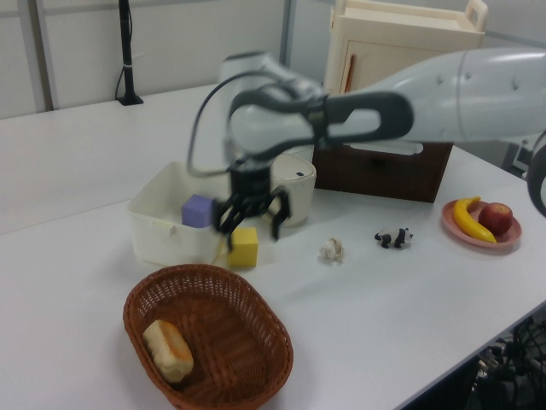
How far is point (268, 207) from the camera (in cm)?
91.9
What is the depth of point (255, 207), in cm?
91.5
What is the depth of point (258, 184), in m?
0.867
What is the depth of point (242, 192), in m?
0.873
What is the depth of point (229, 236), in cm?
91.8
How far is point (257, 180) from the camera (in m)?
0.864
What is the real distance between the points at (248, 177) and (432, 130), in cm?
33.0
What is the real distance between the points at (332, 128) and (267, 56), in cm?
20.0
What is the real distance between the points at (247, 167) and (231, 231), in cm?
12.5
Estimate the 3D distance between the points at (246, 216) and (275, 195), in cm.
6.4
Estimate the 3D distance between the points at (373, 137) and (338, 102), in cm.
6.1
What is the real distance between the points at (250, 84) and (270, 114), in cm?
12.7
